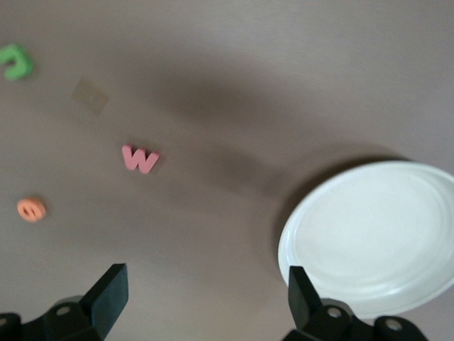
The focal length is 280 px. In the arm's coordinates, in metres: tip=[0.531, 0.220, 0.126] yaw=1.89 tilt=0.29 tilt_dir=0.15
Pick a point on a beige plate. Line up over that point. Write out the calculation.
Beige plate: at (376, 238)
Going straight down, the gripper lands at: (222, 180)
Error right in the picture ≈ 0.166 m
Error up in the picture ≈ -0.065 m
Picture right, in the arm's axes = (cos(yaw), sin(yaw)) = (cos(1.89), sin(1.89)) = (-0.314, 0.949)
Picture up, in the arm's axes = (-sin(yaw), cos(yaw)) = (-0.949, -0.314)
Move = error right × picture right + error up × picture up = 0.166 × (-0.314, 0.949) + (-0.065) × (-0.949, -0.314) = (0.010, 0.178) m
New position = tip + move = (0.531, 0.220) + (0.010, 0.178) = (0.541, 0.398) m
Length of the move = √(0.010² + 0.178²) = 0.178 m
Already lined up (within 0.02 m)? 0.178 ≥ 0.02, so no
